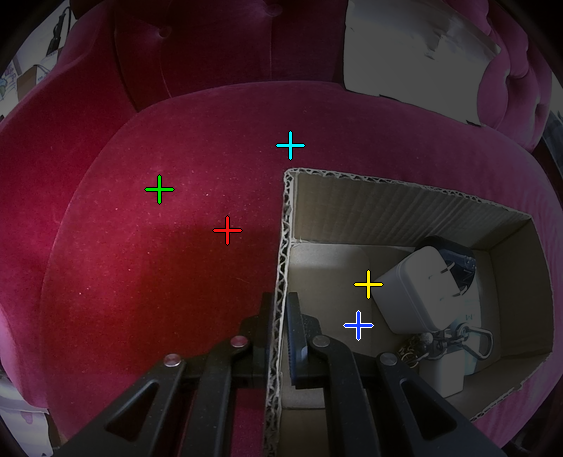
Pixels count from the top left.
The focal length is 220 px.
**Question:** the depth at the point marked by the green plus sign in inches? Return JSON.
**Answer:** {"value_in": 8.9}

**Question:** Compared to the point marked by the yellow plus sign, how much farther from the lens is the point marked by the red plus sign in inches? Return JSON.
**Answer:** {"value_in": 1.2}

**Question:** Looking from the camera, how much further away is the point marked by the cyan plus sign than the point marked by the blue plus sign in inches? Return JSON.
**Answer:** {"value_in": 3.4}

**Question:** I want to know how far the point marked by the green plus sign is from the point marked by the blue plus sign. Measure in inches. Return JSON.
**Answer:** {"value_in": 10.1}

